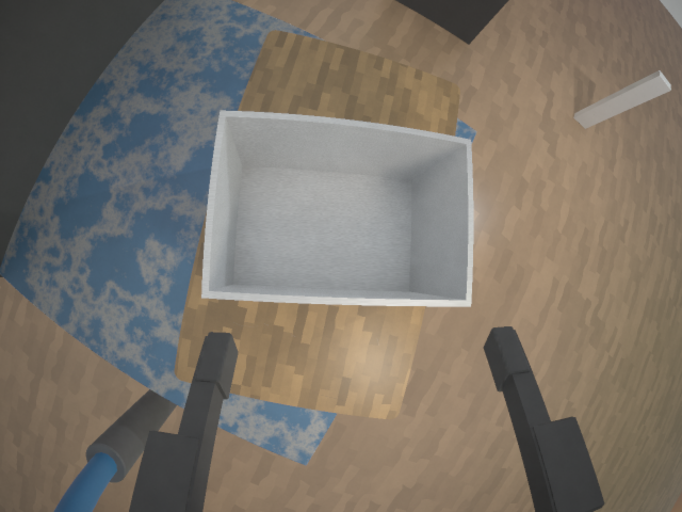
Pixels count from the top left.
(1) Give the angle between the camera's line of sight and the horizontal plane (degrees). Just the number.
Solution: 80
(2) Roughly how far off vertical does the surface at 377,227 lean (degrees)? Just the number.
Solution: 90
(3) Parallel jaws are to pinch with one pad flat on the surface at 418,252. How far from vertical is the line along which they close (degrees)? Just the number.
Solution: 90
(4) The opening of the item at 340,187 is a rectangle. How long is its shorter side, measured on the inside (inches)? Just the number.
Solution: 7.7
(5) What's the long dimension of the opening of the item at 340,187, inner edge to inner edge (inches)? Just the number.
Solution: 11.6
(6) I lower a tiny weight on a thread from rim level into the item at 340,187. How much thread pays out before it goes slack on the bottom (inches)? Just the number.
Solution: 7.7
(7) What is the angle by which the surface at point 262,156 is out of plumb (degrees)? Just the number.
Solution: 0
